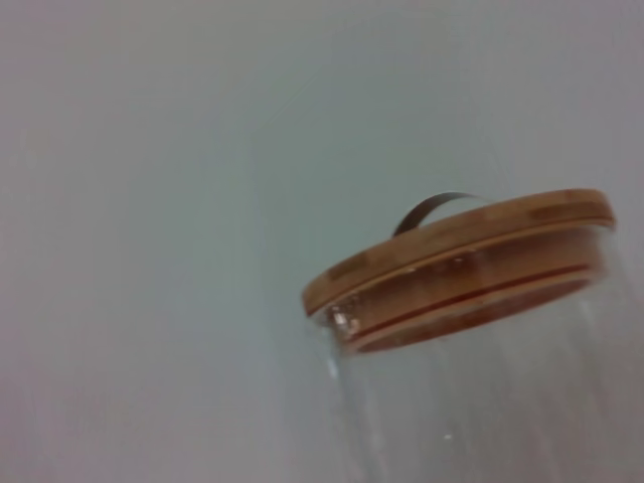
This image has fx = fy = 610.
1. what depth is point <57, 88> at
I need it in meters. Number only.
0.677
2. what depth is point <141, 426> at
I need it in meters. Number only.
0.588
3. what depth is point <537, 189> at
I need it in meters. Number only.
0.419
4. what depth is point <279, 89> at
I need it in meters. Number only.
0.538
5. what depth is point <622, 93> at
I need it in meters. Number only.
0.395
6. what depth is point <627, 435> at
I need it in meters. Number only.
0.366
